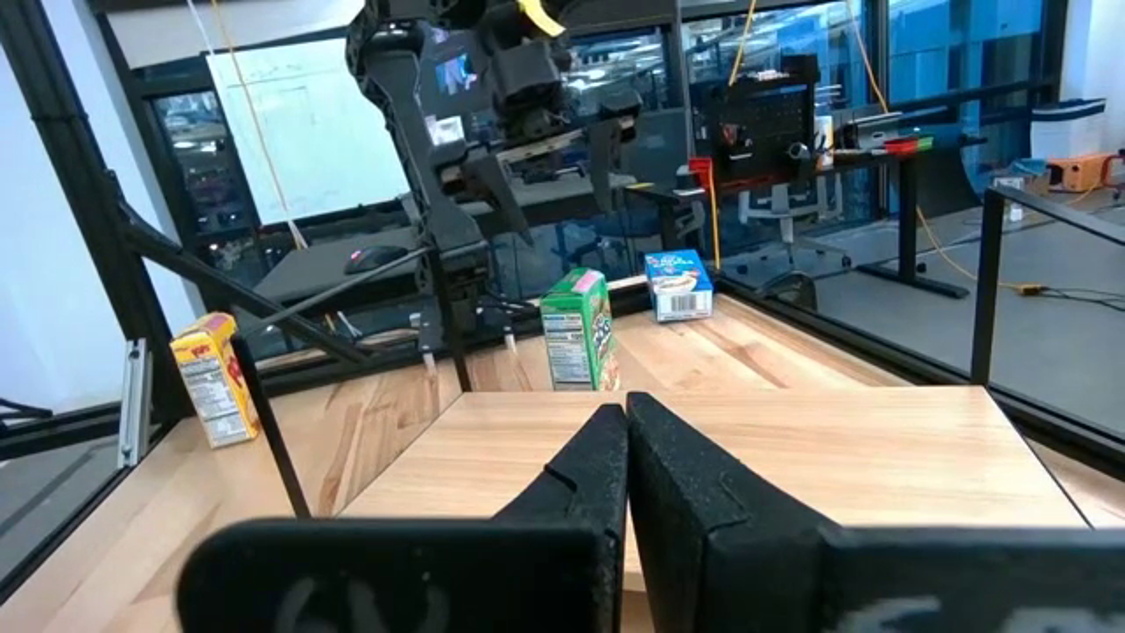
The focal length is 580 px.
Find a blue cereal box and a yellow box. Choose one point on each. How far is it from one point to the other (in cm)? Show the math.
Blue cereal box: at (681, 291), depth ≈ 71.1 cm
Yellow box: at (208, 368), depth ≈ 56.1 cm
Difference across the image ≈ 49.9 cm
Depth difference = 71.1 − 56.1 = 15.0 cm
Total distance = √(difference across the image² + depth difference²) = √(49.9² + 15.0²) = 52.1 cm
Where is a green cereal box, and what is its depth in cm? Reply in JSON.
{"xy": [575, 299], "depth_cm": 49.3}
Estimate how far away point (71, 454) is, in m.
0.64
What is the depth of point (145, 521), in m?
0.48
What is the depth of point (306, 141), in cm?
312.8
